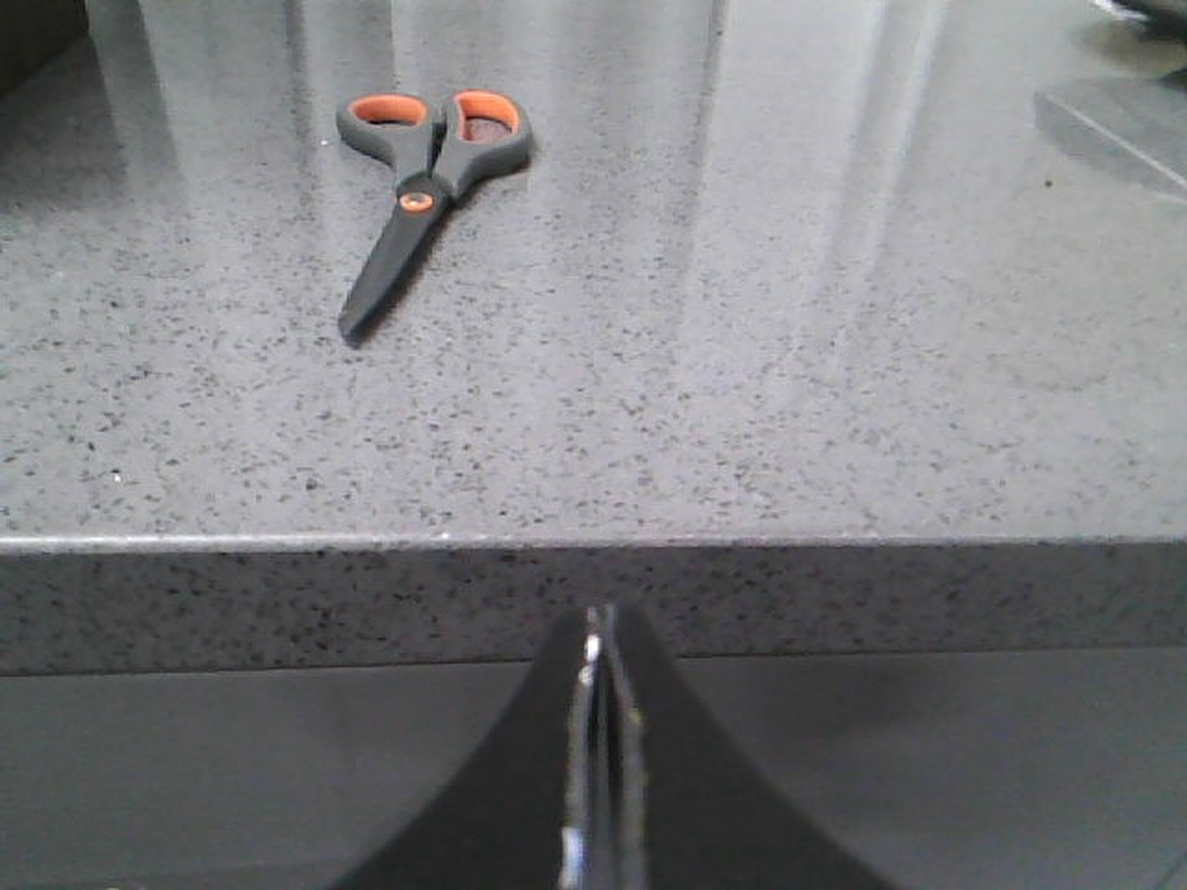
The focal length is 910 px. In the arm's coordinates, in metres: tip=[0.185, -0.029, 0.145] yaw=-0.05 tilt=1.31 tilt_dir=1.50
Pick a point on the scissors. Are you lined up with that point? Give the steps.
Scissors: at (438, 158)
Going straight down, the gripper lands at: (595, 849)
Gap right in the image ≈ -0.056 m
Gap up in the image ≈ 0.271 m
Image right, in the arm's axes = (cos(yaw), sin(yaw)) = (cos(-0.05), sin(-0.05)) = (0.999, -0.050)
Image up, in the arm's axes = (-sin(yaw), cos(yaw)) = (0.050, 0.999)
Move = gap right × image right + gap up × image up = -0.056 × (0.999, -0.050) + 0.271 × (0.050, 0.999) = (-0.042, 0.274) m
New position = tip + move = (0.185, -0.029) + (-0.042, 0.274) = (0.143, 0.245) m
Length of the move = √((-0.042)² + 0.274²) = 0.277 m
Lined up (within 0.02 m)? 0.277 ≥ 0.02, so no
